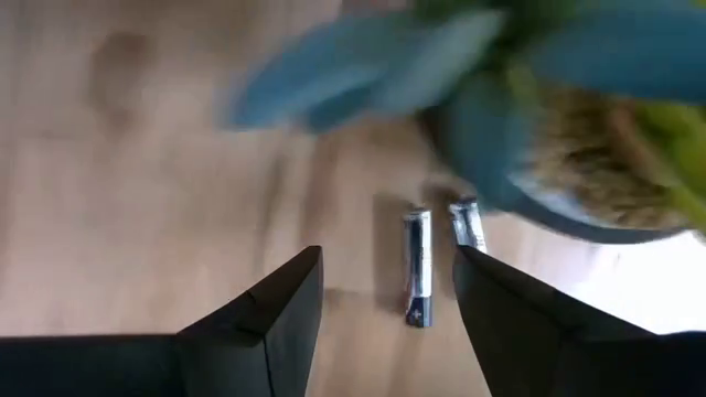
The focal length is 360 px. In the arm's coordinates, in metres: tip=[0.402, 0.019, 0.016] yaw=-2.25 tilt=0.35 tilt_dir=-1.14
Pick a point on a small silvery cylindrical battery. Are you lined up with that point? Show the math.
Small silvery cylindrical battery: at (417, 220)
Spot straight below the gripper: (375, 246)
Offset right in the picture: about 0.015 m
Offset up in the picture: about 0.010 m
Picture right, in the arm's axes = (cos(yaw), sin(yaw)) = (cos(-2.25), sin(-2.25)) = (-0.628, -0.778)
Picture up, in the arm's axes = (-sin(yaw), cos(yaw)) = (0.778, -0.628)
Move = offset right * picture right + offset up * picture up = 0.015 * (-0.628, -0.778) + 0.010 * (0.778, -0.628) = (-0.002, -0.018) m
Goal = tip + move = (0.402, 0.019) + (-0.002, -0.018) = (0.400, 0.001) m
Length of the move = sqrt((-0.002)^2 + (-0.018)^2) = 0.018 m
Lined up (within 0.02 m)? 0.018 < 0.02, so yes
